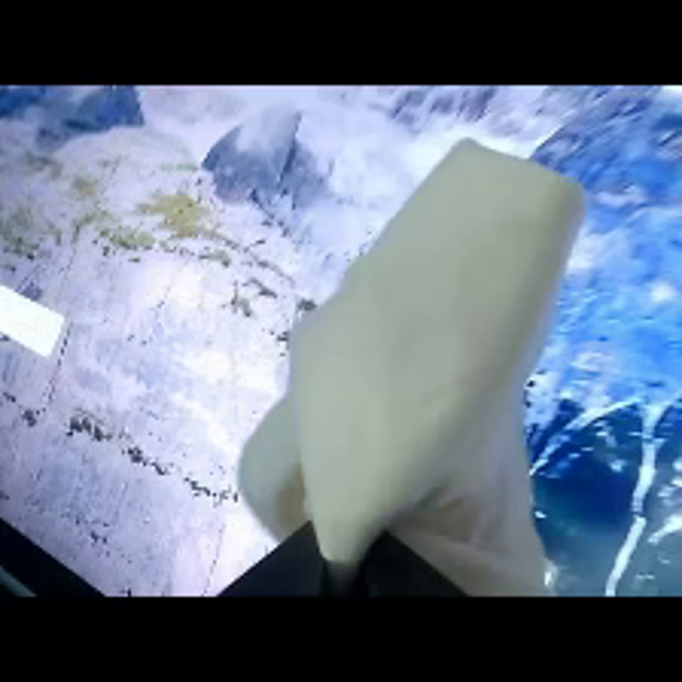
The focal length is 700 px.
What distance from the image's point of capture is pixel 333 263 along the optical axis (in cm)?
52.0

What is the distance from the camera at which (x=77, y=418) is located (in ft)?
2.148

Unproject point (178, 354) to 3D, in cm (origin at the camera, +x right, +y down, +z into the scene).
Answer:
(-10.2, -2.2, 59.4)

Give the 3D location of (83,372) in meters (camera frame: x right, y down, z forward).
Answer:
(-0.200, -0.007, 0.655)

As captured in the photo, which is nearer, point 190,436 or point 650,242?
point 650,242

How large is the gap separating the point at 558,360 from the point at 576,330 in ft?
0.069

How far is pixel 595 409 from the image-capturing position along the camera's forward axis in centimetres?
41.5

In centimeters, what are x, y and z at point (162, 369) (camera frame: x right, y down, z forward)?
(-11.6, -0.9, 60.2)

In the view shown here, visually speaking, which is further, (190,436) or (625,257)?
(190,436)

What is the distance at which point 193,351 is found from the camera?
58.6 cm

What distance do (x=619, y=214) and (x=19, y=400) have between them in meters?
0.562

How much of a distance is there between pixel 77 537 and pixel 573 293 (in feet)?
1.549

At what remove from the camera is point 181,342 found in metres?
0.594

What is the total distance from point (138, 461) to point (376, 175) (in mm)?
313

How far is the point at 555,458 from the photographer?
424 millimetres

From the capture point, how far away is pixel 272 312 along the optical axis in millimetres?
546

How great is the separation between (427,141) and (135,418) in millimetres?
333

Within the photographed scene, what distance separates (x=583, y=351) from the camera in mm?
421

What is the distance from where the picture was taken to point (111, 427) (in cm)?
63.1

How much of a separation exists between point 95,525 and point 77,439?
0.082 metres
